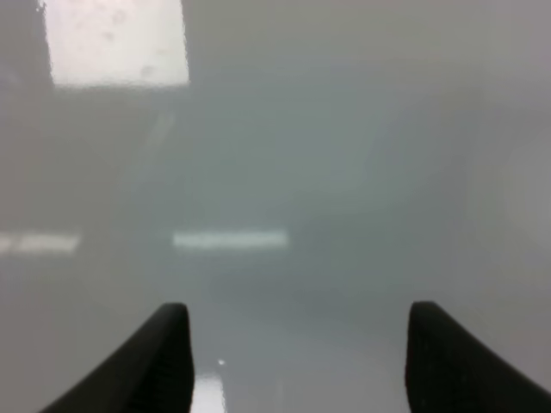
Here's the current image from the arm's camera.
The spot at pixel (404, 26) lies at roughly 9.0 inches from the camera.
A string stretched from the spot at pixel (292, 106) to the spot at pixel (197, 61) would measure 1.8 inches.
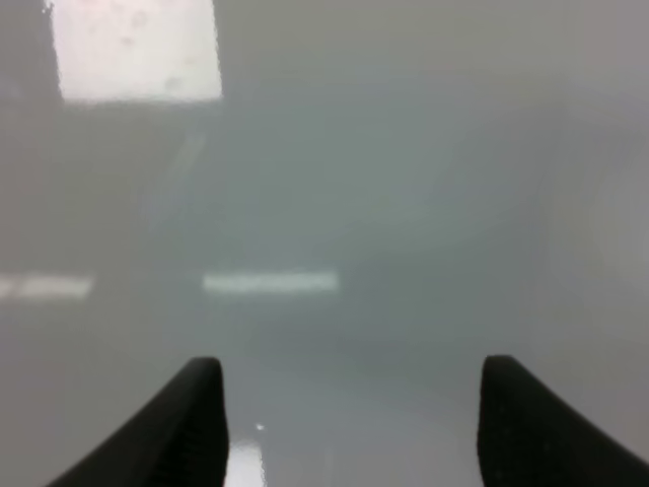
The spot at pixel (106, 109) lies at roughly 9.4 inches from the camera.
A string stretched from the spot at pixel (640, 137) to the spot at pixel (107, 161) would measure 7.9 inches.
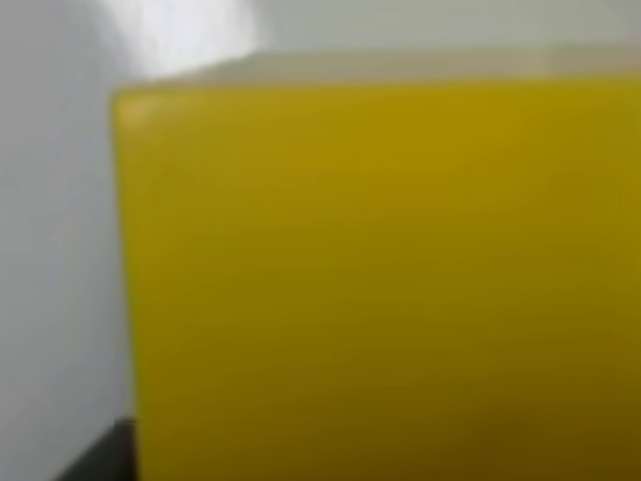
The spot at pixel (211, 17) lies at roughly 5.2 inches from the camera.
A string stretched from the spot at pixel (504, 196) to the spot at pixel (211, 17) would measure 2.2 inches.
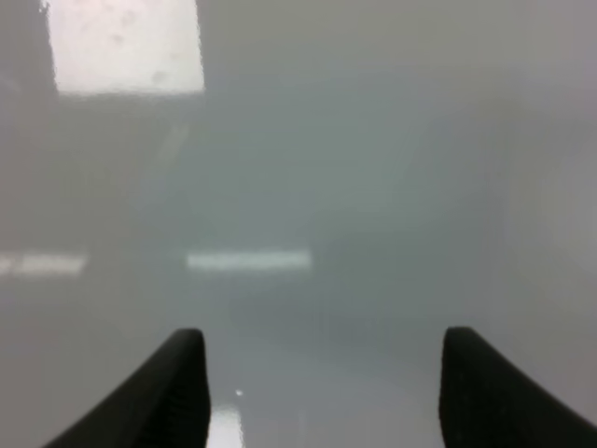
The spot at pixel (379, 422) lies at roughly 9.5 inches from the camera.
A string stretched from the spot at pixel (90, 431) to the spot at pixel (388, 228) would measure 6.3 inches.
